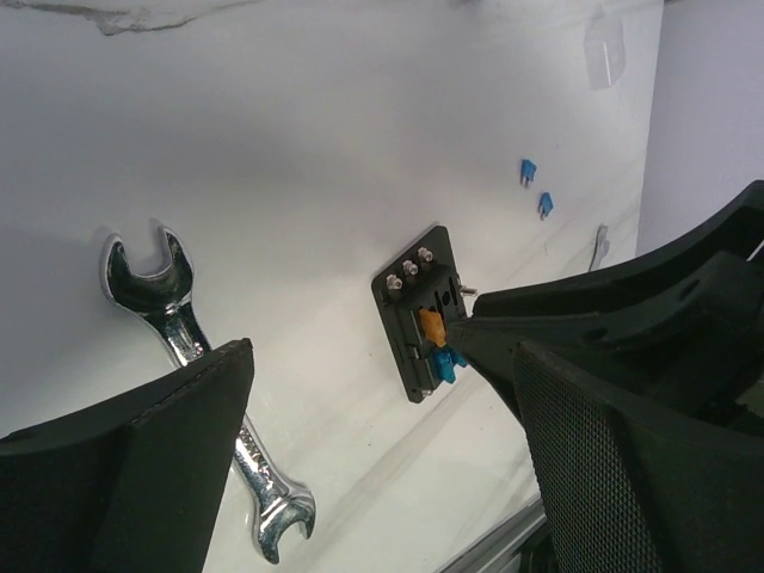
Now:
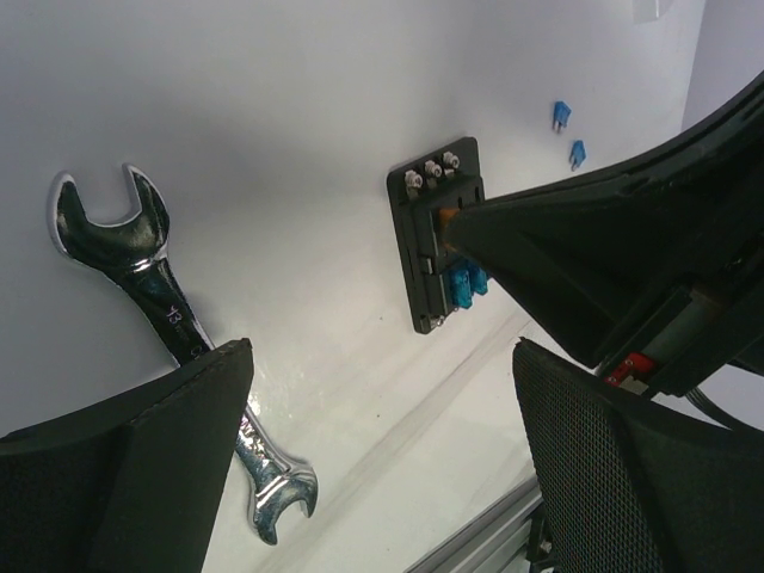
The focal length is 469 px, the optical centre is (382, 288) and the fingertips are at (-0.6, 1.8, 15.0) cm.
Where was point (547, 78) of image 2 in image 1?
[513, 141]
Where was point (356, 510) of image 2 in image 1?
[350, 535]
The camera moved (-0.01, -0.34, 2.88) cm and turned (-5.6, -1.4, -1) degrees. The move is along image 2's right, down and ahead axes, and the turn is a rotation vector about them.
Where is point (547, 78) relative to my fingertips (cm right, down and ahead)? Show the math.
In image 1: (513, 141)
Lens distortion: small, but the parallax is too slight for a reliable depth
Depth ≈ 30.7 cm
Right of the camera ≈ 10.9 cm
Down from the camera ≈ -13.9 cm
From the fingertips = (right, down, depth) - fingertips = (10.9, -13.9, 30.7) - (-0.6, 1.8, 15.0) = (11.5, -15.7, 15.7) cm
Between the fingers? no
